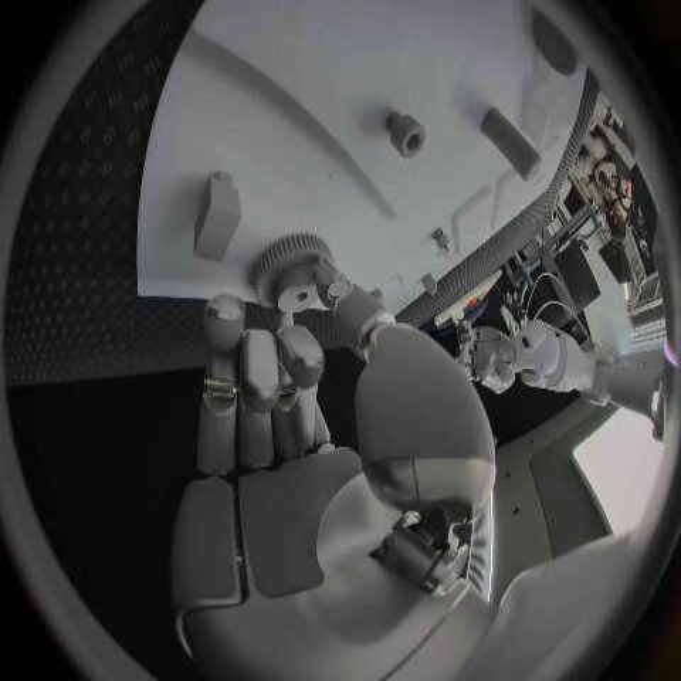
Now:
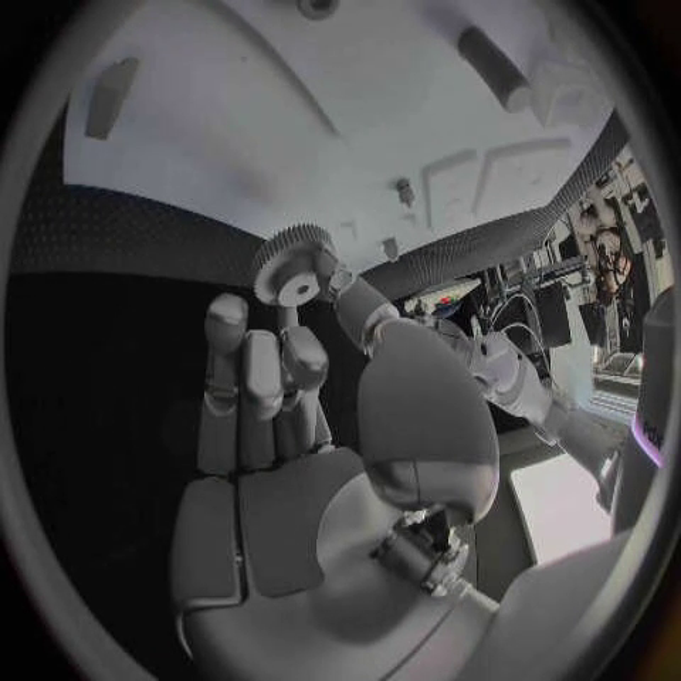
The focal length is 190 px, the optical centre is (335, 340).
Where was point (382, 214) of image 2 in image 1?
[421, 260]
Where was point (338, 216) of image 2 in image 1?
[388, 273]
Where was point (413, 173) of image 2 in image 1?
[445, 221]
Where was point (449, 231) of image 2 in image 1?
[473, 249]
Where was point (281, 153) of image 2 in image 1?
[350, 241]
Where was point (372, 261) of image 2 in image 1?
[413, 296]
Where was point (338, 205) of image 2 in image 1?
[389, 265]
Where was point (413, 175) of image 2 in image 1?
[445, 222]
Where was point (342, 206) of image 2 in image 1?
[392, 265]
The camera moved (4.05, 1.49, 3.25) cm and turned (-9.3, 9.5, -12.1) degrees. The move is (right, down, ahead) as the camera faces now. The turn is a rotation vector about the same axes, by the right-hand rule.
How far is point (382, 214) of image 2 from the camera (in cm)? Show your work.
Same point in image 1: (421, 260)
Lens distortion: too large to triangulate
Depth by eye ≈ 19.3 cm
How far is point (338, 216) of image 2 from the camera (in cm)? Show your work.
Same point in image 1: (388, 273)
Lens distortion: too large to triangulate
Depth by eye ≈ 18.1 cm
